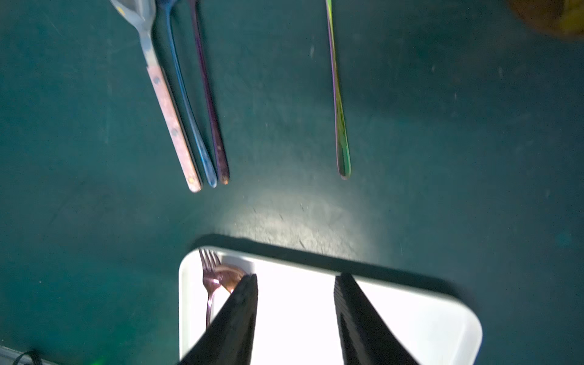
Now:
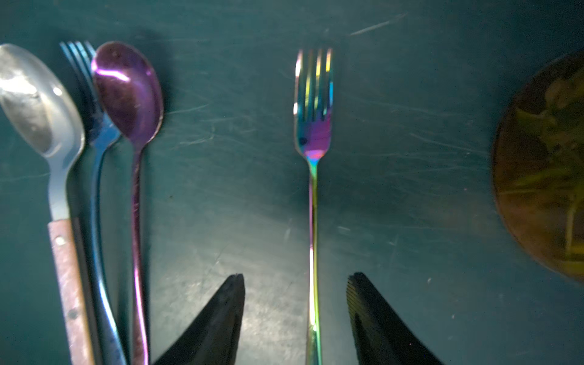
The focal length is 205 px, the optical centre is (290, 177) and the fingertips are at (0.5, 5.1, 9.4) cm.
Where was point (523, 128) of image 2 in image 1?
out of view
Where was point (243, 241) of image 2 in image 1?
[279, 64]
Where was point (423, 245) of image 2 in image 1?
[428, 38]
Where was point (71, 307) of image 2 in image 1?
[172, 128]
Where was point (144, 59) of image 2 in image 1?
out of view
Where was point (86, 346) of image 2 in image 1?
[186, 151]
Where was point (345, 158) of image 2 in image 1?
out of view
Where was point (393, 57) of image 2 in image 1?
out of view
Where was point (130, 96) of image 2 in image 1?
out of view
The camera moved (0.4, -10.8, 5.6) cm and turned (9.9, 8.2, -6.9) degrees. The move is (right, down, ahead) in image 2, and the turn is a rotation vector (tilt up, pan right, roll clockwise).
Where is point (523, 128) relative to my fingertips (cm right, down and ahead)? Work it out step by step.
Match in image 1: out of view, so can't triangulate
Estimated depth ≈ 13.6 cm
Right of the camera ≈ 15.5 cm
Down from the camera ≈ -3.0 cm
From the fingertips = (right, down, depth) − fingertips = (15.5, -3.0, 13.6) − (0.5, 5.1, 9.4) = (15.0, -8.1, 4.2) cm
Between the fingers? no
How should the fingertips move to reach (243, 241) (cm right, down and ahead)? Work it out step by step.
Match in image 1: (279, 64)
Lens distortion: small, but non-square pixels can throw off triangulation
Estimated depth ≈ 14.4 cm
Right of the camera ≈ -3.3 cm
Down from the camera ≈ 4.2 cm
From the fingertips = (right, down, depth) − fingertips = (-3.3, 4.2, 14.4) − (0.5, 5.1, 9.4) = (-3.8, -0.9, 5.0) cm
Between the fingers? no
